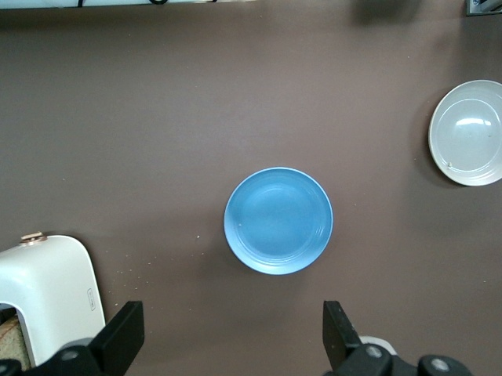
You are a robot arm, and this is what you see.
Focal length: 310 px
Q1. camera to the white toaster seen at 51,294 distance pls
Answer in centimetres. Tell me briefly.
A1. Roughly 41.7cm.

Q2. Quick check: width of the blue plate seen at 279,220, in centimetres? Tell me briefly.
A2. 19.8cm wide.

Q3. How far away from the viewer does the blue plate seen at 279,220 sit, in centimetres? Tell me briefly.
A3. Close to 56.7cm.

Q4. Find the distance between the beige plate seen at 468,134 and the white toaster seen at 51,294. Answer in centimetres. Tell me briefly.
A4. ~75.8cm

